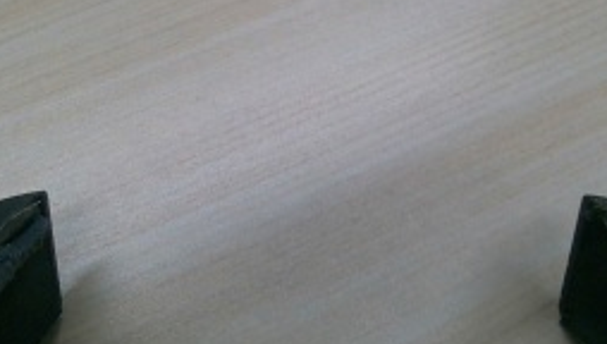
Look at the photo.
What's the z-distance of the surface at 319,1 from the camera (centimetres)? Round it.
13
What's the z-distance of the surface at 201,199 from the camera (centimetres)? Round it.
11
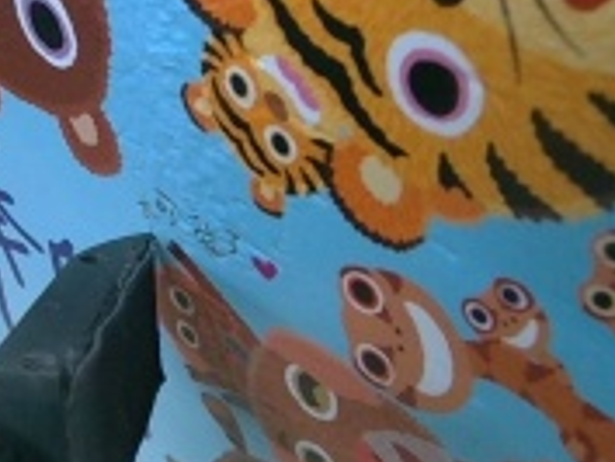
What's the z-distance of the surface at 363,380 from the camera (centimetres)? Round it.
8
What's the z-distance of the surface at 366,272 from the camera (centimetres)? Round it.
7
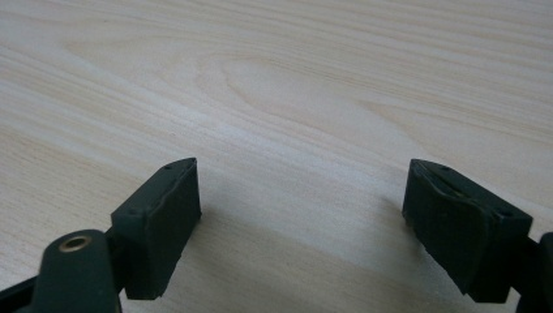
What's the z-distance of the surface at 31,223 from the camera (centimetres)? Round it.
11
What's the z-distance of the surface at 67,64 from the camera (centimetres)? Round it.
15
